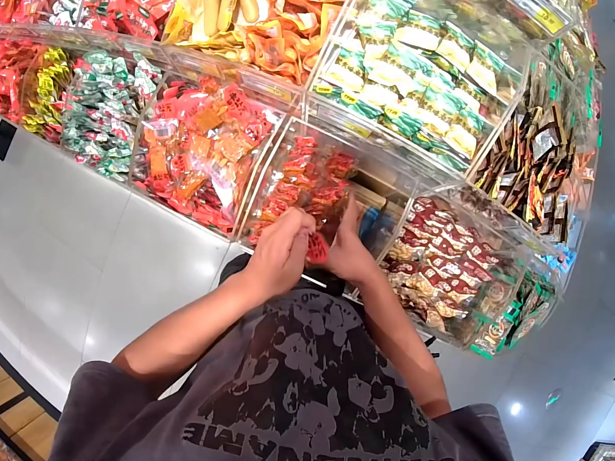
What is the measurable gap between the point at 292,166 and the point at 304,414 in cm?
38.7

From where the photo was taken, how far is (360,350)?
1.166 feet

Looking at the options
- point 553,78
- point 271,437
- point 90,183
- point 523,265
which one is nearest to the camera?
point 271,437

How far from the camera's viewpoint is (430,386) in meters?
0.359

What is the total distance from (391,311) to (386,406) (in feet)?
0.598

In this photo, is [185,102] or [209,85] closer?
[209,85]

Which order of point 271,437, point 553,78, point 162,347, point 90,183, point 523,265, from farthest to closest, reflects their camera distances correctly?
point 90,183 → point 523,265 → point 553,78 → point 162,347 → point 271,437

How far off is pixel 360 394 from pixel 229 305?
20.5 centimetres

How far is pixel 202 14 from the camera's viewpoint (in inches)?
13.68

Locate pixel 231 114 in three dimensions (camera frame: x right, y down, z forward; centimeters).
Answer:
(-11.6, -18.1, 44.9)

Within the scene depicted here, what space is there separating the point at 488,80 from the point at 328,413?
1.536ft

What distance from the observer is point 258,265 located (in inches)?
15.71

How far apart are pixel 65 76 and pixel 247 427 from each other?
862 millimetres

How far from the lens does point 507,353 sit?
1634 mm

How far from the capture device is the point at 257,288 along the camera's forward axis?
0.397 metres

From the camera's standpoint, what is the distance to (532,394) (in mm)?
1629

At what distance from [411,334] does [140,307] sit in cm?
142.9

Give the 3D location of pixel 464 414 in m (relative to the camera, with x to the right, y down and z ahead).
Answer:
(0.187, 0.215, 0.287)

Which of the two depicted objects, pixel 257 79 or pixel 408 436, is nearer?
pixel 408 436

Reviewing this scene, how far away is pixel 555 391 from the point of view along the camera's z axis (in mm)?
1617

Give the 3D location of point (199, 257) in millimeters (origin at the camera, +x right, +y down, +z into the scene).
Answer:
(-537, 129, 1485)

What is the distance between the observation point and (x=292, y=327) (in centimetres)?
36.5
